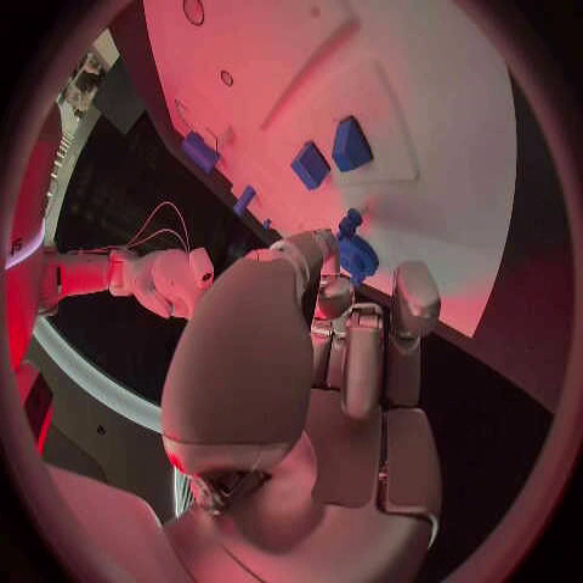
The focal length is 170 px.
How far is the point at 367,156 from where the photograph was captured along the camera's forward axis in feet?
0.231

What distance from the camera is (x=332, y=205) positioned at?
0.145 metres

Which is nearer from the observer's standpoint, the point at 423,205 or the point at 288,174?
the point at 423,205

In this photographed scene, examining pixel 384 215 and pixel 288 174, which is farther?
pixel 288 174

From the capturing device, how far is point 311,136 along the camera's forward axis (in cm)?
8.9

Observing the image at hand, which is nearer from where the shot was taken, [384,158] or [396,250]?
[384,158]

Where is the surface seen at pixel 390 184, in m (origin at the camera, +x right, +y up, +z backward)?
(0.059, 0.052, -0.082)

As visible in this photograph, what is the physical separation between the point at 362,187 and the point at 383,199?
0.63 inches

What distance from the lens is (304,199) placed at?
0.171m

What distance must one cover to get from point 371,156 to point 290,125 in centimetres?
5.7

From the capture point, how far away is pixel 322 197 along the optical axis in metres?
0.145

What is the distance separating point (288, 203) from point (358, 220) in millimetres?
120

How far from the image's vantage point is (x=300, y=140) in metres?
0.098

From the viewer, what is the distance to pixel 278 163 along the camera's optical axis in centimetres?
14.2

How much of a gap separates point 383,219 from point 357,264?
0.194 ft

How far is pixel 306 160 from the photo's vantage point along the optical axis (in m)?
0.093

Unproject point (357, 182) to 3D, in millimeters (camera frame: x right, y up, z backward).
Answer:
(43, 57, -96)
